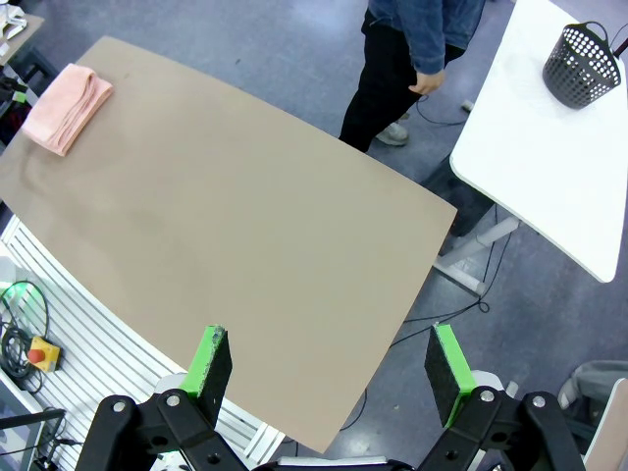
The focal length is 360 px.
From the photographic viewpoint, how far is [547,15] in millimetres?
1039

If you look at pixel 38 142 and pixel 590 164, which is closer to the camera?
pixel 38 142

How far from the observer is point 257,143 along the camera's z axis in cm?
78.5

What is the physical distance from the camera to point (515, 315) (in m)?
1.61

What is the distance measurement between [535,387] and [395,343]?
0.84 m

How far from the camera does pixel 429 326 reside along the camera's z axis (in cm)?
161.4

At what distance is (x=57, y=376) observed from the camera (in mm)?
746

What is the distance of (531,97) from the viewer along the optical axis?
890 millimetres

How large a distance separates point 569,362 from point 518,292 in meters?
0.55

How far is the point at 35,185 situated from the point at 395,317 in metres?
0.96

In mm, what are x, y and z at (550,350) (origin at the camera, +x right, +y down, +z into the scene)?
(1278, 589, 1565)

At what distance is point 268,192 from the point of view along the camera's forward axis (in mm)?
754

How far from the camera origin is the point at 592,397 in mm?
1364

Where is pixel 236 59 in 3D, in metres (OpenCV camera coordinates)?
(-0.475, -1.109, 1.925)

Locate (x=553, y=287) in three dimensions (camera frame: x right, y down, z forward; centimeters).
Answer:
(132.9, 25.0, 165.6)

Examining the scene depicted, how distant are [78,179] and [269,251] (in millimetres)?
534

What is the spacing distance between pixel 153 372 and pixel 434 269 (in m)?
1.35

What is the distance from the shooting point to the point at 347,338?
68.2cm

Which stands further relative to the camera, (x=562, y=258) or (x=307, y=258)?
(x=562, y=258)

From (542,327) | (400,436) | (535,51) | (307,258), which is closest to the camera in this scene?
(307,258)

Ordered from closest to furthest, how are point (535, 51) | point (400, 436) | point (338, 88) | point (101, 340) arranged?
point (101, 340) < point (535, 51) < point (400, 436) < point (338, 88)

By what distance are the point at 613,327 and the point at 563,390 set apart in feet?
1.92

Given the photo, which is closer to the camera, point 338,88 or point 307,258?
point 307,258
